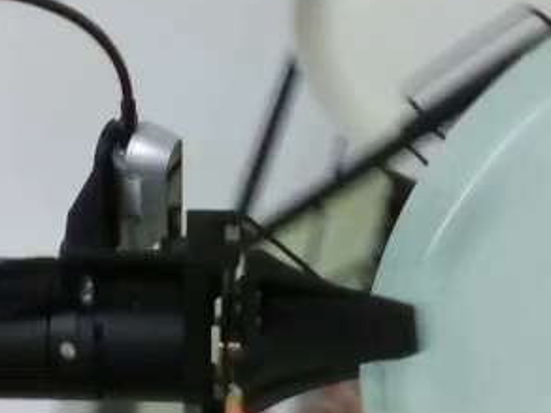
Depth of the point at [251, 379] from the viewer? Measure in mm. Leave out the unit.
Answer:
429
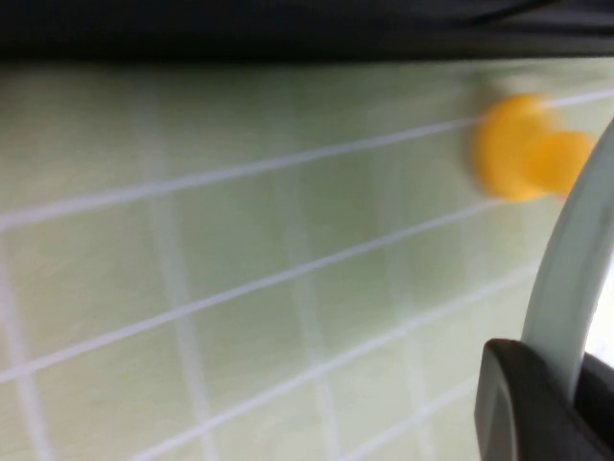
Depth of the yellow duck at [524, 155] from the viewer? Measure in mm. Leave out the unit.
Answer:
260
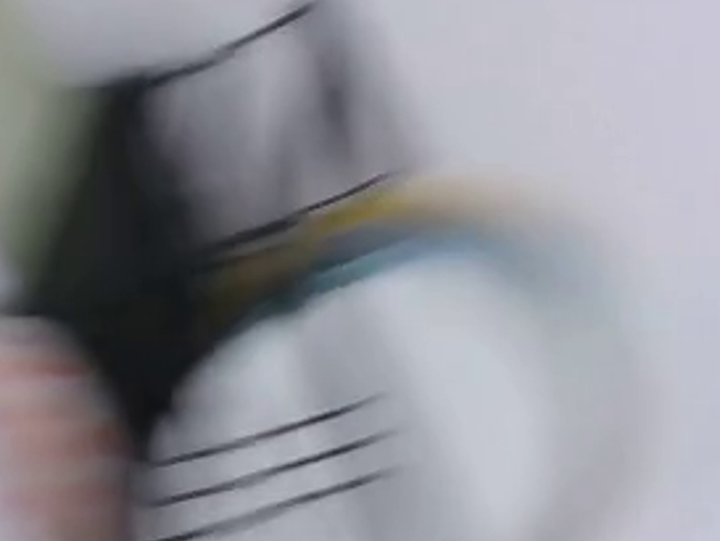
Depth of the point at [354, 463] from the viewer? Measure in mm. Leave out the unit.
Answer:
679
